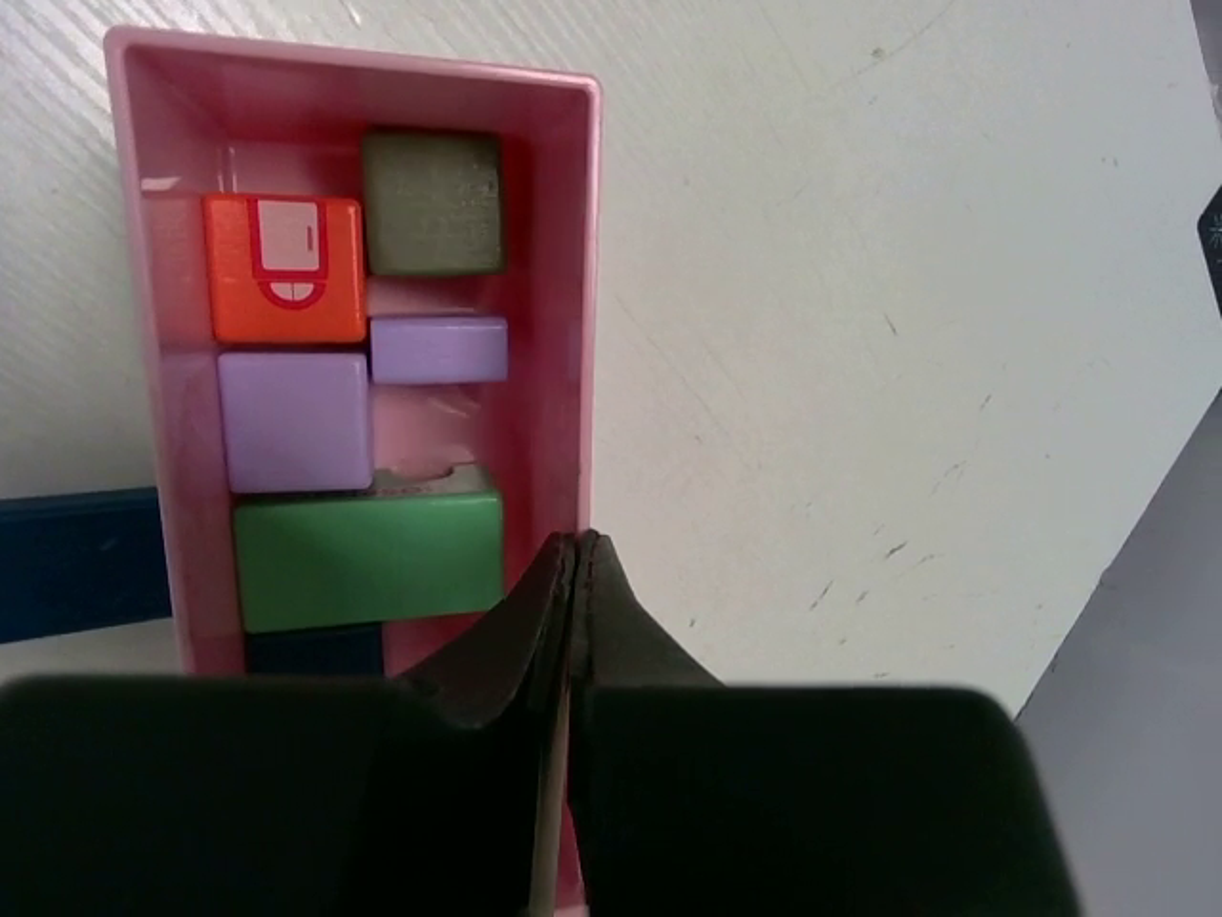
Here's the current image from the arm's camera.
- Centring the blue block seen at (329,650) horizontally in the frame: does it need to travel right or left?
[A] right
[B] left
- [A] right
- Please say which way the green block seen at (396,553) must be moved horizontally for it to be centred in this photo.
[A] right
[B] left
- [A] right
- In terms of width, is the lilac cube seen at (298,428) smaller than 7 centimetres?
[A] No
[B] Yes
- [B] Yes
